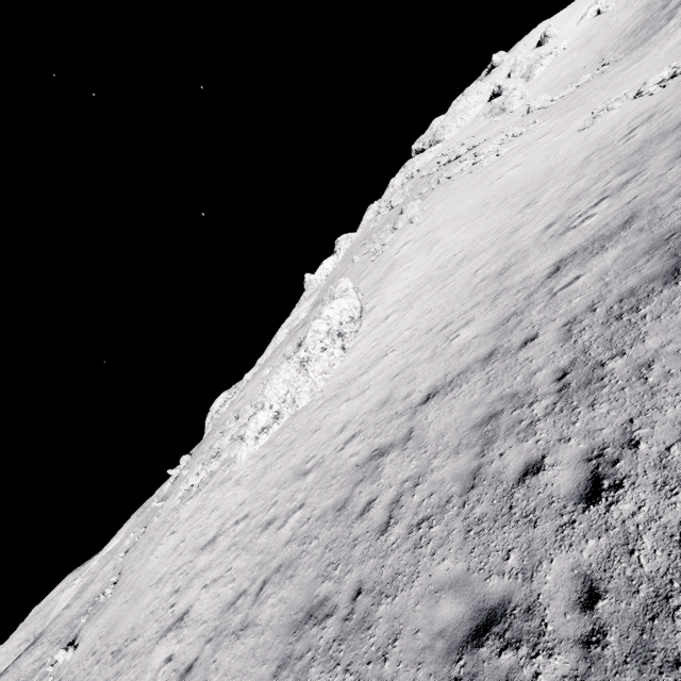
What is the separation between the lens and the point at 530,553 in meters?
4.58

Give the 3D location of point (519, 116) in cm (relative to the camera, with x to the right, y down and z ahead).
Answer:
(2251, -2812, 4275)

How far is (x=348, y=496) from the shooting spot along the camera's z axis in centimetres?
938

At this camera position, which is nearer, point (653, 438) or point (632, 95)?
point (653, 438)

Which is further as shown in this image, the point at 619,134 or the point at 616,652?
the point at 619,134

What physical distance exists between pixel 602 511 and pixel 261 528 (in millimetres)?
10739

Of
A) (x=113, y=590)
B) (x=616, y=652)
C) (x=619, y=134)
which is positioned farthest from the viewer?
(x=113, y=590)

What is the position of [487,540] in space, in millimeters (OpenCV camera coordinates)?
(2260, 3060, 5223)

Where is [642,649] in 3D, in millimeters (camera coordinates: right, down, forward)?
(2793, 2862, 3152)

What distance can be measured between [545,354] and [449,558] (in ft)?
16.0

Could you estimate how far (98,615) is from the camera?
60.1ft

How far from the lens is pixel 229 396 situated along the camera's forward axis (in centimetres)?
3759

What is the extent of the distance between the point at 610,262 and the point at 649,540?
7.57m

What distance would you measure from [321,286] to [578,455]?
35.9 meters

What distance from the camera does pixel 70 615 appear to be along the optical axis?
66.5 metres

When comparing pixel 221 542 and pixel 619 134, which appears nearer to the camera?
pixel 221 542

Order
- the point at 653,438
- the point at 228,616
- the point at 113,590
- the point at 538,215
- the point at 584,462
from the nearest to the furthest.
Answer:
the point at 653,438 < the point at 584,462 < the point at 228,616 < the point at 538,215 < the point at 113,590

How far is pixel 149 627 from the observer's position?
12.6 meters

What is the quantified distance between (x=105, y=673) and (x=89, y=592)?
81.4m

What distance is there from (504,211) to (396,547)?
19062mm

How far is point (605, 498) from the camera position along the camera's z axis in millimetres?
4414

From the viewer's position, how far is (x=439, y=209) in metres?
28.1

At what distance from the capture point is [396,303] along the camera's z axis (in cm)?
2012
